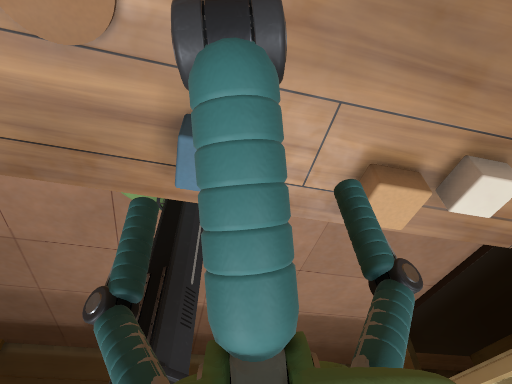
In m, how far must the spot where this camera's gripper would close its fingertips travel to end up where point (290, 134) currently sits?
0.219

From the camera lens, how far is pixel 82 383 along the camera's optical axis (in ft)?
8.506

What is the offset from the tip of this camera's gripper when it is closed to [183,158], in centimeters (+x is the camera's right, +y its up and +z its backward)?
(-6.6, 1.5, -17.3)

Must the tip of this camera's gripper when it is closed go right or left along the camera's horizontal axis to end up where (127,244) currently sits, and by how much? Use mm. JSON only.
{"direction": "left", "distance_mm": 48}

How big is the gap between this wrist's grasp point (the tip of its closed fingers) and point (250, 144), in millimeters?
92

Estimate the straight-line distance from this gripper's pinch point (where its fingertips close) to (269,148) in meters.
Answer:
0.091

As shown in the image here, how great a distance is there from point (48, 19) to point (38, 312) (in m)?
2.720

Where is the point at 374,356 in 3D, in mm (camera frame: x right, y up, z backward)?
(34, -48, -89)

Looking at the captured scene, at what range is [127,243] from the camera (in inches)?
5.07

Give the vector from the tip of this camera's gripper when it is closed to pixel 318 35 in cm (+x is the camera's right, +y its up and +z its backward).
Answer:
(6.1, 11.9, -13.9)

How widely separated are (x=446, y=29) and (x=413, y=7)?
0.128 ft

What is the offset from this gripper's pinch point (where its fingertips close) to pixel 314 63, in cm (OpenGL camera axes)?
(6.0, 10.2, -15.6)

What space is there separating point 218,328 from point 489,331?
133.30 inches

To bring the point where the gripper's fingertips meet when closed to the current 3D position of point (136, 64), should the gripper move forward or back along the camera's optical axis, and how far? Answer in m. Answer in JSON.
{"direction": "forward", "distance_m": 0.154}

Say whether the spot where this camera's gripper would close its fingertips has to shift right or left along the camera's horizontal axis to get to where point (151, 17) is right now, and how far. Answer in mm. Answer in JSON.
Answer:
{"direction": "left", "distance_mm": 82}

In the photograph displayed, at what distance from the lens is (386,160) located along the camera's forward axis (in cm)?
36.8

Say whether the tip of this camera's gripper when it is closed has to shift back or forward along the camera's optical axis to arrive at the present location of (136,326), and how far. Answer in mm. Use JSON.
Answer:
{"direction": "back", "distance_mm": 23}

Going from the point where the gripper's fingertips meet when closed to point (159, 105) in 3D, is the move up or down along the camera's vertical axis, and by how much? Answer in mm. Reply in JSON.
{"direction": "up", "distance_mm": 70}

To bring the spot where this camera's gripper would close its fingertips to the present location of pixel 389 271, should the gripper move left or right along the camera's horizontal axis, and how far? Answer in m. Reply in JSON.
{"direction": "right", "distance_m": 0.057}

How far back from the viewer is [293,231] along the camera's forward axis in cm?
169.1
